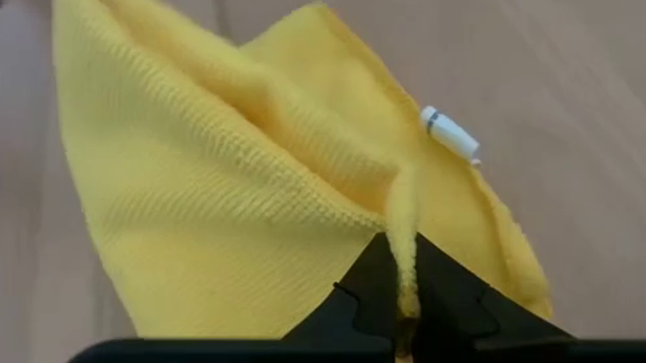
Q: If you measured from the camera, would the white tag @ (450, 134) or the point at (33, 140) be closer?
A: The white tag @ (450, 134).
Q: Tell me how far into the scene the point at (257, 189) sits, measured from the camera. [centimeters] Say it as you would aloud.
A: Twelve centimetres.
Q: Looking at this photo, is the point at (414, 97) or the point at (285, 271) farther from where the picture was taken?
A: The point at (414, 97).
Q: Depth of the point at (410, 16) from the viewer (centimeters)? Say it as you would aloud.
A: Eighteen centimetres.
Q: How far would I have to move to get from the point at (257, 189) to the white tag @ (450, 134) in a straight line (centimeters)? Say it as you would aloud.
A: Seven centimetres.
